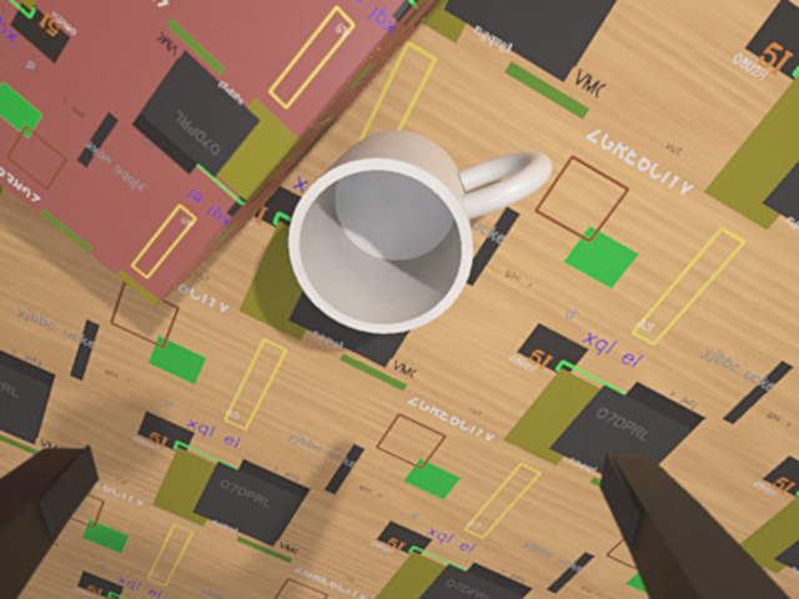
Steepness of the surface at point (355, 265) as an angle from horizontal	89°
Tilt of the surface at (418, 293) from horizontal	90°
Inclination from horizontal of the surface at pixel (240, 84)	0°
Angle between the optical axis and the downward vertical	26°
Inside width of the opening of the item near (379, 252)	6.2 cm
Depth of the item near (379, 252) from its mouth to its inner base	7.1 cm
